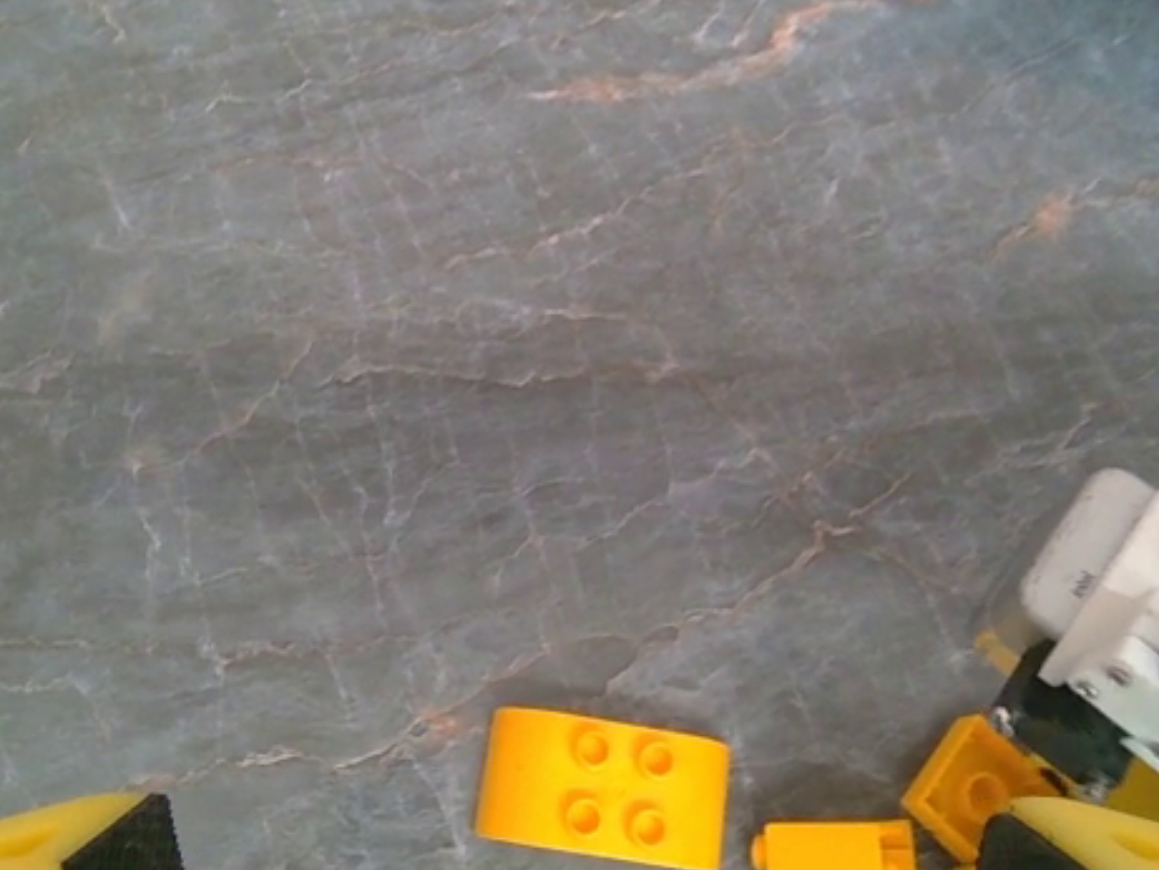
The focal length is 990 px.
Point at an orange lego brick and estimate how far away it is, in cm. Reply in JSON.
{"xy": [574, 783], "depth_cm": 23.9}
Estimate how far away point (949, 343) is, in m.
0.32
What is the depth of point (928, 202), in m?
0.34
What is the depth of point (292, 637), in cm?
25.7
